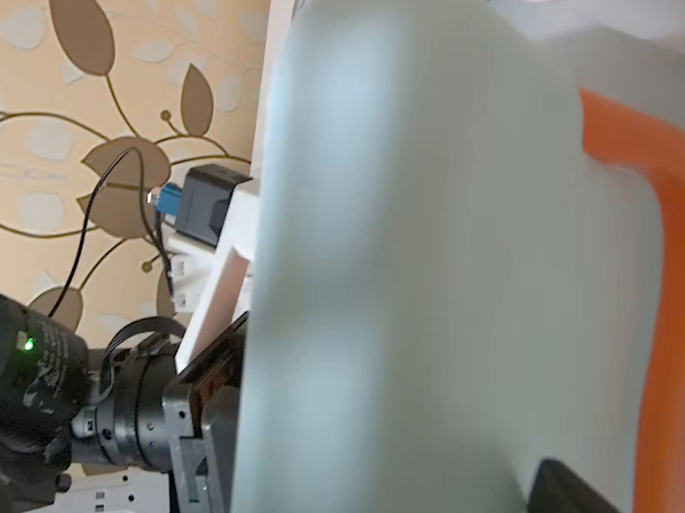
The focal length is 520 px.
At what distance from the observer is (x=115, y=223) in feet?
2.62

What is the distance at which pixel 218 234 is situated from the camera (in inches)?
9.73

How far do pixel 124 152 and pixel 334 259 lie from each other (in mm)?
799

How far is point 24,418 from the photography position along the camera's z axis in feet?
0.76

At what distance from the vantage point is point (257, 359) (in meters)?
0.09

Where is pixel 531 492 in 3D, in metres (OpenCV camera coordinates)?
(0.035, 0.042, 0.114)

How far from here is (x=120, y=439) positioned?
0.26 metres

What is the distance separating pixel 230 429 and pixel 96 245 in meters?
0.68

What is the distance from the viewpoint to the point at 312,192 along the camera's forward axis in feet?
0.29

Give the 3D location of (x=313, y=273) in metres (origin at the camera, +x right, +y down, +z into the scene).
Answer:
(-0.005, 0.002, 0.089)

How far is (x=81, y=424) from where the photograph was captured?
0.27 metres

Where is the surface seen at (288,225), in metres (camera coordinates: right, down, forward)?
(-0.010, -0.005, 0.091)

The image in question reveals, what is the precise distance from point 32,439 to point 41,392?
0.081 feet

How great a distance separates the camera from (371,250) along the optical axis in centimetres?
8.8

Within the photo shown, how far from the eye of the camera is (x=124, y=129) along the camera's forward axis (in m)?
0.78

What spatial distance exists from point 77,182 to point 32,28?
226 mm

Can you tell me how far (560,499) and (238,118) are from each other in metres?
0.85
